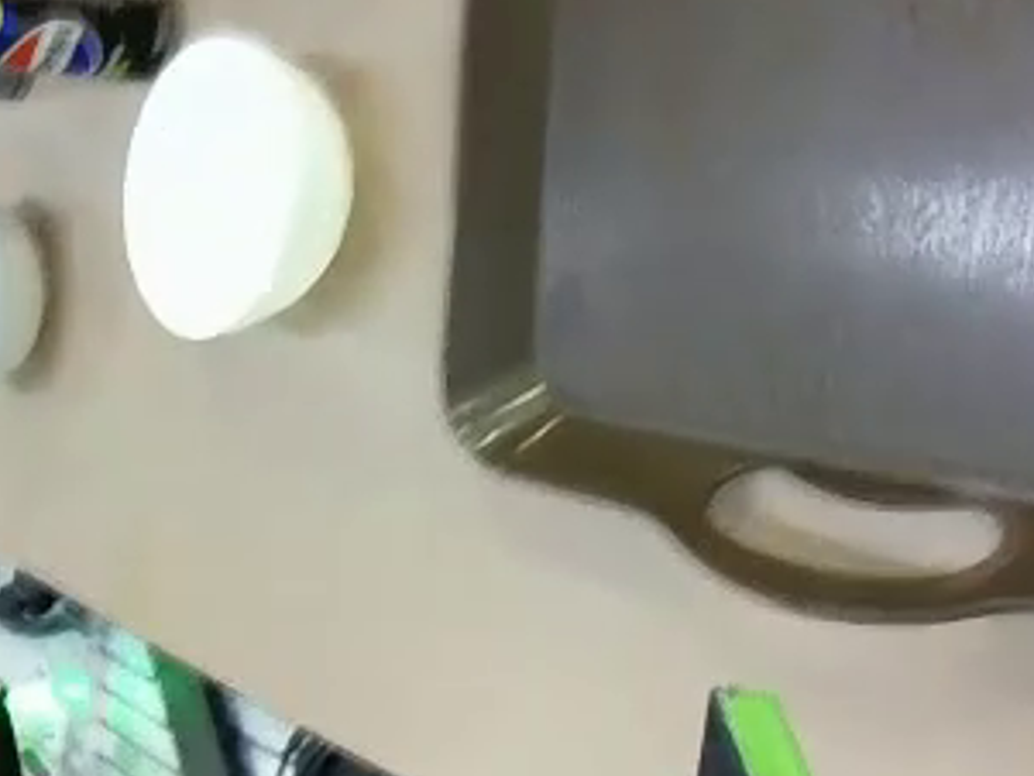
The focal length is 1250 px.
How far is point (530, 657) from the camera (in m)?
0.409
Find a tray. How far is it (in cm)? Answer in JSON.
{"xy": [939, 46], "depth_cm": 28.8}
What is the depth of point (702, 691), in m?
0.357
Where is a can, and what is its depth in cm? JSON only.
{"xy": [1, 22], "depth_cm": 50.3}
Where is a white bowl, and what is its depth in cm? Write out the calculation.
Position in the image: (238, 156)
Edge pixels: (238, 39), (238, 327)
Size in pixels = 327 − 39 = 288 px
Physical size ≈ 10.7 cm
Depth = focal length × physical size ÷ size in pixels = 1250 × 10.7 ÷ 288 = 46.4 cm
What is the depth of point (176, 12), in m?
0.563
